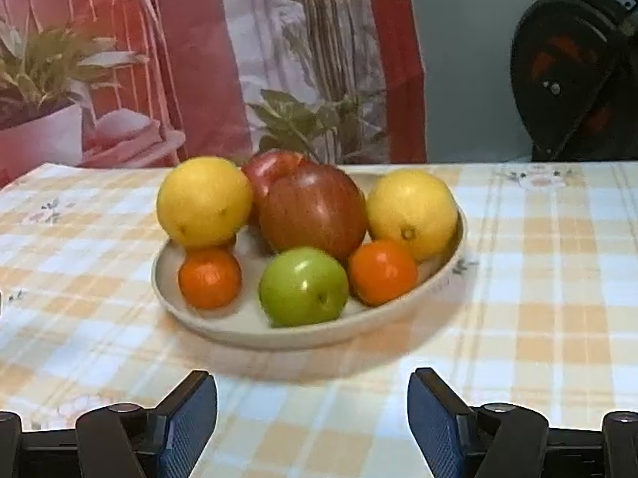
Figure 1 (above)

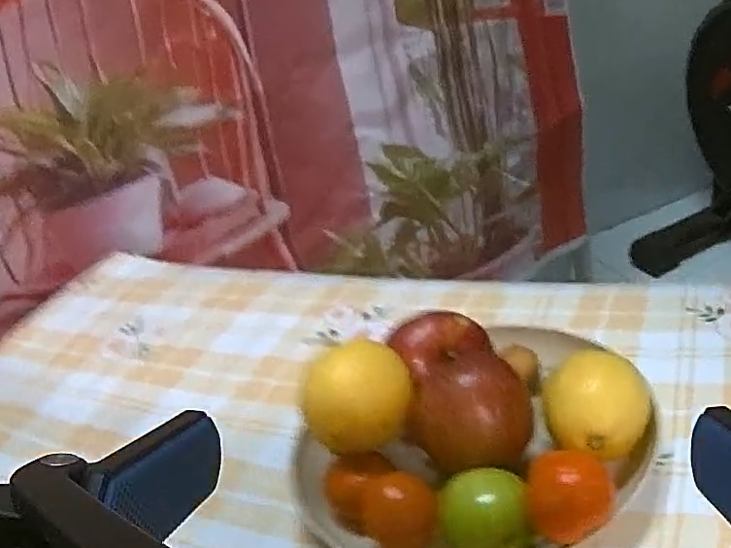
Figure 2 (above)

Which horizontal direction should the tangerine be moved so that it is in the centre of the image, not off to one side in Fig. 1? Right
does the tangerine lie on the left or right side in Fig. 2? Right
